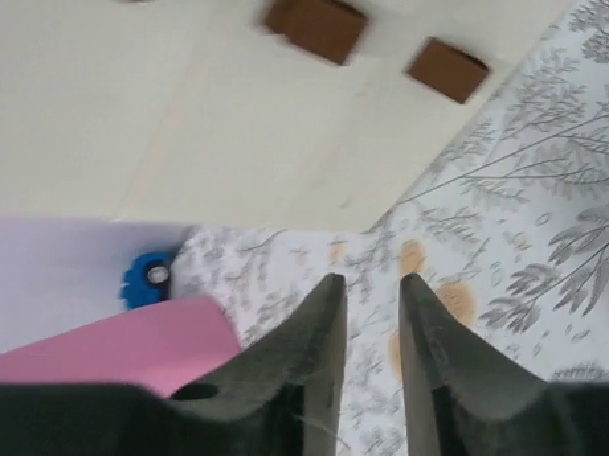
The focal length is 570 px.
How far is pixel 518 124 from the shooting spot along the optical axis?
10.76 inches

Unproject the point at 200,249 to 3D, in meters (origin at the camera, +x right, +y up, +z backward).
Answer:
(-0.093, -0.019, -0.539)

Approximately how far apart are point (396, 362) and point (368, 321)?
0.108ft

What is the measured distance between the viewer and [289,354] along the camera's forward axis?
9.1 cm

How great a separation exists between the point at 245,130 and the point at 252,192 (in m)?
0.044

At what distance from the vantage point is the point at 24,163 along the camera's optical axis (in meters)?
0.214

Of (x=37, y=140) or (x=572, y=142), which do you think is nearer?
(x=37, y=140)

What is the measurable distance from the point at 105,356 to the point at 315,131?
0.274 m

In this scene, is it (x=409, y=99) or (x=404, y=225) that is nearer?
(x=409, y=99)

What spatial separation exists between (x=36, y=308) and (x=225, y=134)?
418 millimetres

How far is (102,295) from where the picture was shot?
60.5 cm

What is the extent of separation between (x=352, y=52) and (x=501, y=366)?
0.153 metres

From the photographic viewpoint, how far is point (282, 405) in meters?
0.067

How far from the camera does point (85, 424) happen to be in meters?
0.034

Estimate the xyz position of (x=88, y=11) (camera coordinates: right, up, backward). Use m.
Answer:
(-0.064, 0.065, -0.177)

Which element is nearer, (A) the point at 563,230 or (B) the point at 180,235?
(A) the point at 563,230

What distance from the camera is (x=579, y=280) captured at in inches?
9.73

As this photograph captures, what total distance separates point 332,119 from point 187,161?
2.57 inches

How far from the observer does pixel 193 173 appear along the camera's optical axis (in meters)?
0.251

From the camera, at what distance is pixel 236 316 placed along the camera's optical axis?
0.485 m

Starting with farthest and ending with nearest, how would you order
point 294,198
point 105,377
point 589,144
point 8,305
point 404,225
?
point 8,305 → point 105,377 → point 404,225 → point 294,198 → point 589,144

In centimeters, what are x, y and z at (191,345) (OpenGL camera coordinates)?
(-8.7, -9.2, -46.3)

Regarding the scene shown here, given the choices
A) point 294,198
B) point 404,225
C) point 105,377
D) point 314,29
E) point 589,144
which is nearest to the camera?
point 314,29
